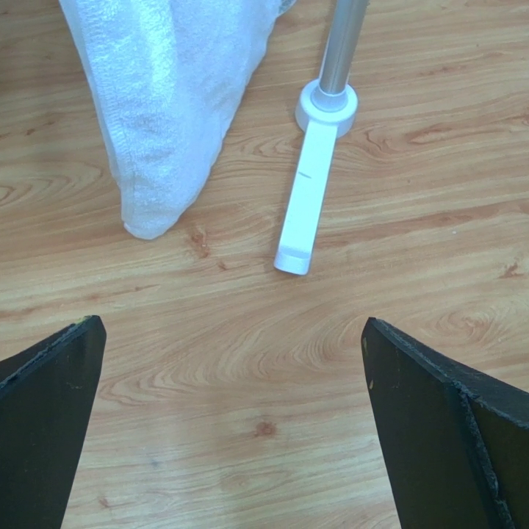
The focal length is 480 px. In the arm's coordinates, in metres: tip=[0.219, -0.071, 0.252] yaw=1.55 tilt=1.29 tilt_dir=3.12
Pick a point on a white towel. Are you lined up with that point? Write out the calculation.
White towel: pixel (171, 52)
Where the gripper would land if lowered vertically: (230, 420)
Error right in the image ≈ -0.034 m
Error up in the image ≈ 0.164 m
Image right, in the arm's axes = (cos(yaw), sin(yaw)) = (cos(1.55), sin(1.55)) = (0.021, 1.000)
Image up, in the arm's axes = (-sin(yaw), cos(yaw)) = (-1.000, 0.021)
Move = error right × image right + error up × image up = -0.034 × (0.021, 1.000) + 0.164 × (-1.000, 0.021) = (-0.165, -0.031) m
Goal = tip + move = (0.219, -0.071) + (-0.165, -0.031) = (0.054, -0.102) m
Distance to move = √((-0.165)² + (-0.031)²) = 0.168 m
Lined up (within 0.02 m)? 0.168 ≥ 0.02, so no
